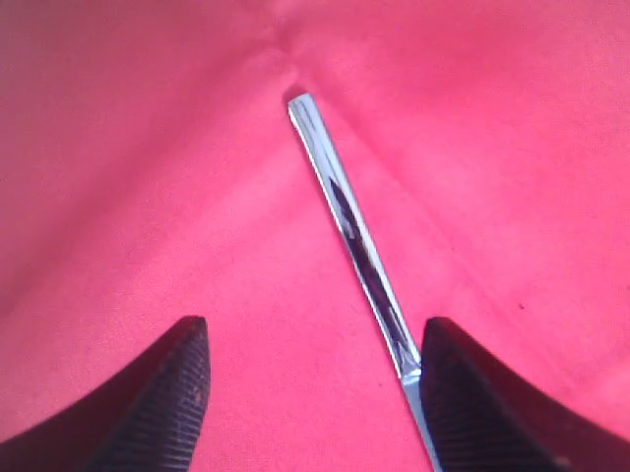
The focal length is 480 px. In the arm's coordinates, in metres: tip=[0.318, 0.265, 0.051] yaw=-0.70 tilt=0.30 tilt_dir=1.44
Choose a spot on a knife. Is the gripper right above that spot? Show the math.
Knife: at (354, 247)
Going straight down, the gripper lands at: (336, 284)
Error right in the image: about 0.006 m
Error up in the image: about 0.014 m
Image right, in the arm's axes = (cos(yaw), sin(yaw)) = (cos(-0.70), sin(-0.70)) = (0.765, -0.644)
Image up, in the arm's axes = (-sin(yaw), cos(yaw)) = (0.644, 0.765)
Move = error right * image right + error up * image up = 0.006 * (0.765, -0.644) + 0.014 * (0.644, 0.765) = (0.014, 0.007) m
Goal = tip + move = (0.318, 0.265) + (0.014, 0.007) = (0.332, 0.272) m
Distance to move = sqrt(0.014^2 + 0.007^2) = 0.016 m
Lined up (within 0.02 m)? 0.016 < 0.02, so yes
